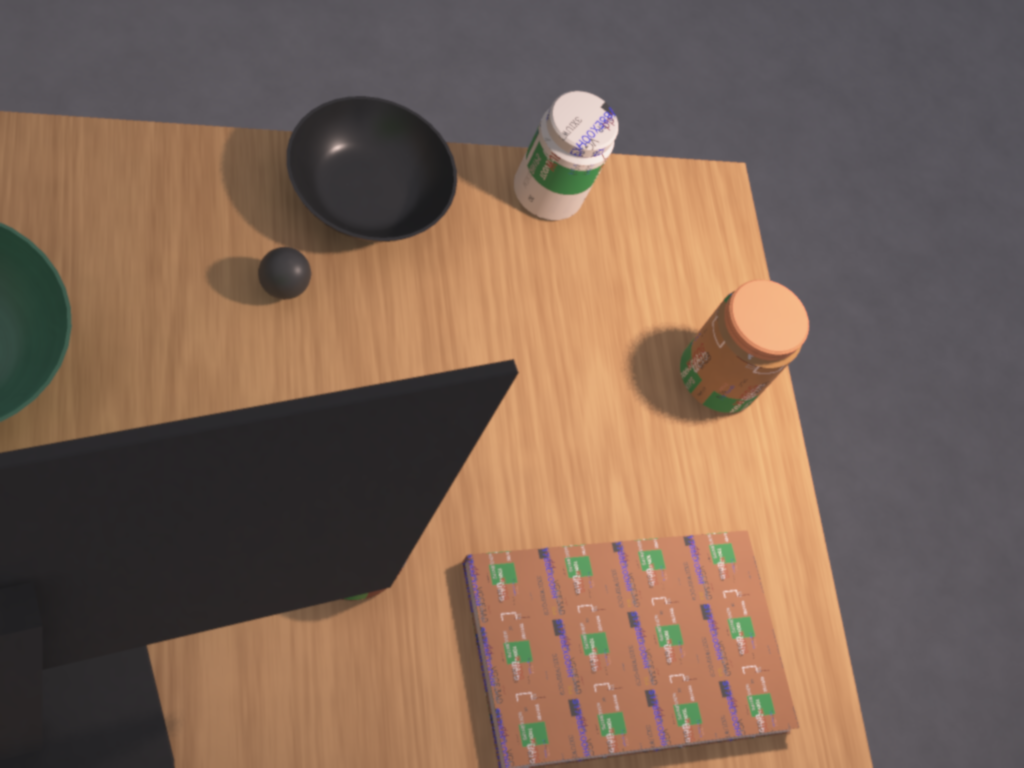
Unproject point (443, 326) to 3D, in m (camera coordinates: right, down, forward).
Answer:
(-0.057, -0.048, 1.262)

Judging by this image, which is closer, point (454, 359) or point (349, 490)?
point (349, 490)

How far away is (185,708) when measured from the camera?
1.064 m

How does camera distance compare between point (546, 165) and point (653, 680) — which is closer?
point (653, 680)

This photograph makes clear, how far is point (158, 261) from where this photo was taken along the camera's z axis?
1218 millimetres

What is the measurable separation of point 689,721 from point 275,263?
48.1 centimetres

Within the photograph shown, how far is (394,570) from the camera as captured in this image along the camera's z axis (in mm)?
998

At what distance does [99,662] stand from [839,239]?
163.5 cm

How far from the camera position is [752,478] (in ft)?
4.188

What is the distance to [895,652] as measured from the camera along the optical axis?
2.096 metres

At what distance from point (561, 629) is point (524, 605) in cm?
3.4

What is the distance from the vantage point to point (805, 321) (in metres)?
1.226

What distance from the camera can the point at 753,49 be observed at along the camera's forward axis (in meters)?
2.545

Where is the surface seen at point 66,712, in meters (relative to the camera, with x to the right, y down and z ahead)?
(-0.305, 0.225, 1.032)

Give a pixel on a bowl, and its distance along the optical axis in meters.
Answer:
[371, 168], 1.310 meters

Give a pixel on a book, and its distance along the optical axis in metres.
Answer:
(625, 648), 1.156 metres

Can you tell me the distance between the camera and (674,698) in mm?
1148

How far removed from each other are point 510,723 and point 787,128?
1.600m

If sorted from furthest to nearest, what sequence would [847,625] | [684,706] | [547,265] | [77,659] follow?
1. [847,625]
2. [547,265]
3. [684,706]
4. [77,659]
